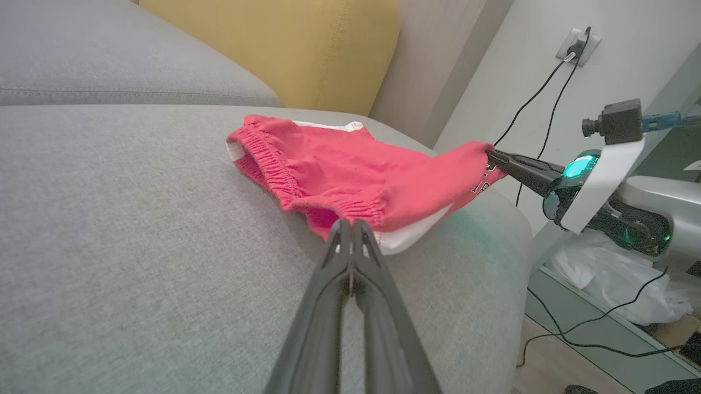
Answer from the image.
Does the surface at (x=620, y=136) lie beyond 0.36 meters of the camera? Yes or no? Answer: no
If I'm looking through this camera, how far away is the surface at (x=291, y=258) (meters)? No need to be exact. Answer: ~0.19 meters
Quick one: depth of the surface at (x=65, y=127) (meters)? No need to be exact. Answer: ~0.22 meters
Compare the surface at (x=148, y=25) with the surface at (x=226, y=336): which one is closer to the camera? Answer: the surface at (x=226, y=336)
For the surface at (x=87, y=58) and the surface at (x=245, y=169), whose distance to the camera is larger? Answer: the surface at (x=87, y=58)
